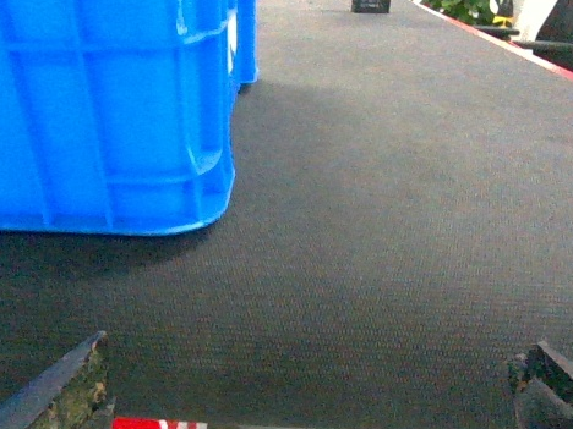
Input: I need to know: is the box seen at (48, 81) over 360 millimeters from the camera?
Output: no
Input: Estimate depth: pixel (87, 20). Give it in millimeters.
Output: 178 millimeters or so.
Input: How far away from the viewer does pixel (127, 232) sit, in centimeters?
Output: About 21.8 centimeters.
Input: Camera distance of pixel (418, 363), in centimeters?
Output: About 19.7 centimeters from the camera.
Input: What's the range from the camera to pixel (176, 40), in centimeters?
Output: I'd say 18.7 centimeters.
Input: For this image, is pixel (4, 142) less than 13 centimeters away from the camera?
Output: no
